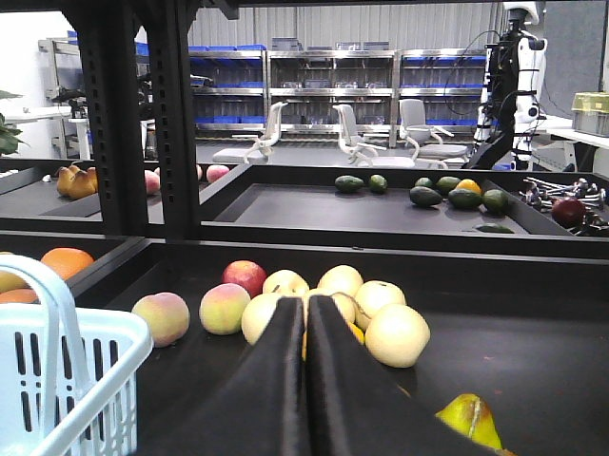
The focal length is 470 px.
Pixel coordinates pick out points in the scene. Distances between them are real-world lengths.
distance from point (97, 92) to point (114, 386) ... 67.0 cm.
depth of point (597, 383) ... 59.1 cm.
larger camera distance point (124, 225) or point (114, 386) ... Point (124, 225).
